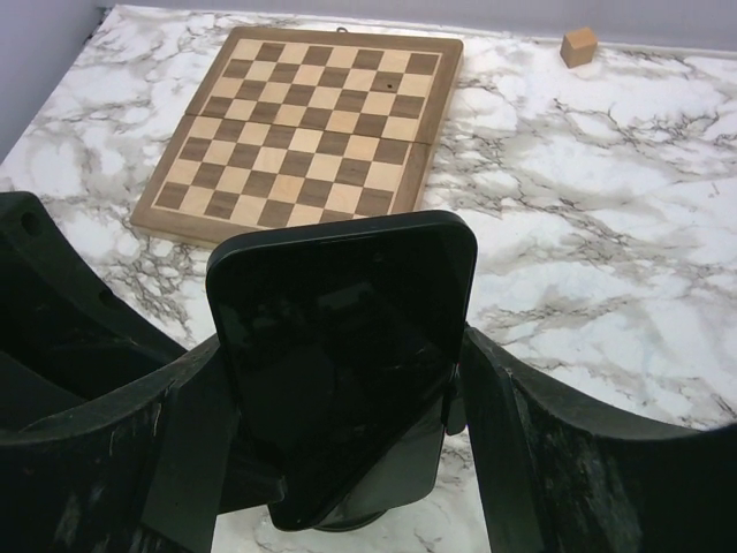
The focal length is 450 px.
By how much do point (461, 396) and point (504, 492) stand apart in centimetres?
6.1

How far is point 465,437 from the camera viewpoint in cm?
35.5

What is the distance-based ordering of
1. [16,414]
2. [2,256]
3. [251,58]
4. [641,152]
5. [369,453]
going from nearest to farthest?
[16,414] < [2,256] < [369,453] < [641,152] < [251,58]

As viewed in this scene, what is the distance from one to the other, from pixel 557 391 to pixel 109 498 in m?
0.083

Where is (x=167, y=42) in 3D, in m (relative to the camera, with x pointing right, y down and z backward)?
(-0.279, -0.324, -0.612)

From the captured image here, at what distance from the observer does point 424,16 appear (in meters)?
0.534

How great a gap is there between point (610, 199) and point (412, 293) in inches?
14.12

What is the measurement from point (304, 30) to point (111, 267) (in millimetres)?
351

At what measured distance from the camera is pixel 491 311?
0.390 metres

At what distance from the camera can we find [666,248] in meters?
0.384

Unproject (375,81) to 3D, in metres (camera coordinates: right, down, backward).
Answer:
(0.005, -0.211, -0.482)

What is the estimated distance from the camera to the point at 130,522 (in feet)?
0.251

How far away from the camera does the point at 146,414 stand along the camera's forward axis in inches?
3.26

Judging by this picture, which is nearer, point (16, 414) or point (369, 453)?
point (16, 414)

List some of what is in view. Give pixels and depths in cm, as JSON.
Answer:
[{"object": "glossy black slab phone", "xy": [340, 300], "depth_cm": 12.2}]

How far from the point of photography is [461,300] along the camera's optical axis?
5.23 inches

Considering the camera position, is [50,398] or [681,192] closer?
[50,398]

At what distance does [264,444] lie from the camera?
6.08 inches
